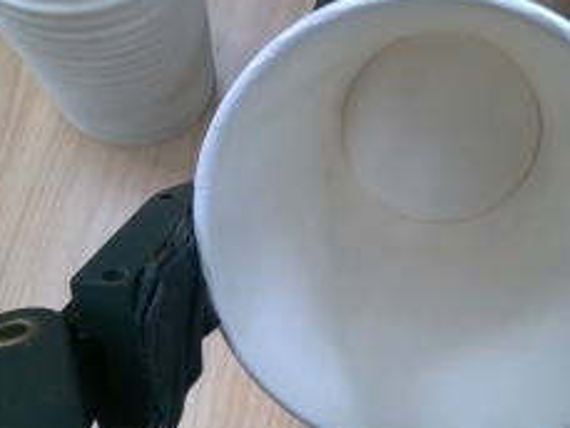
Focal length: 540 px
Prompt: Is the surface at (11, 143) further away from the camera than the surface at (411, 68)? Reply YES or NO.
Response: YES

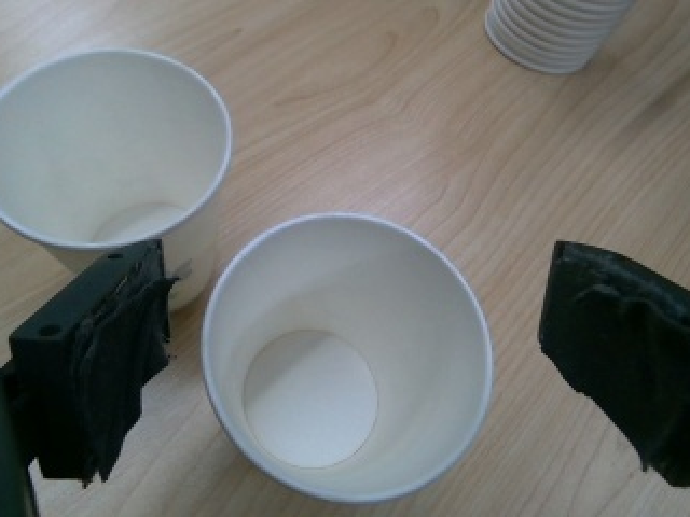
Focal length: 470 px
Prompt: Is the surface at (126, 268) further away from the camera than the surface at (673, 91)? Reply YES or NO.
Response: NO

